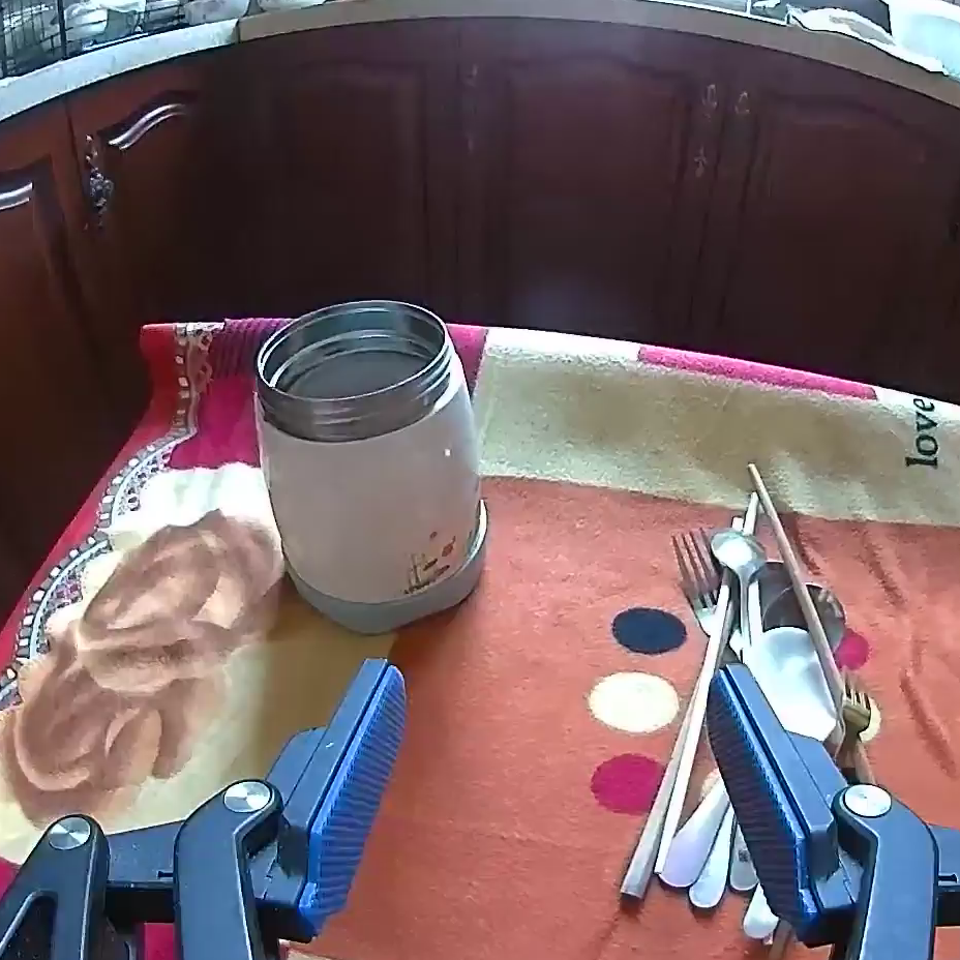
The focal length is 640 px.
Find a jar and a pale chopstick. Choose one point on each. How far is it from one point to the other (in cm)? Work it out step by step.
Jar: pixel (368, 453), depth ≈ 23.3 cm
Pale chopstick: pixel (759, 490), depth ≈ 36.6 cm
Difference in the image plane ≈ 19.2 cm
Depth difference = 36.6 - 23.3 = 13.3 cm
Distance = sqrt(difference in the image plane^2 + depth difference^2) = sqrt(19.2^2 + 13.3^2) = 23.4 cm
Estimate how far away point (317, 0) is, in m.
0.88
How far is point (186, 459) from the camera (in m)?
0.38
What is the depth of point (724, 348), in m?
1.08
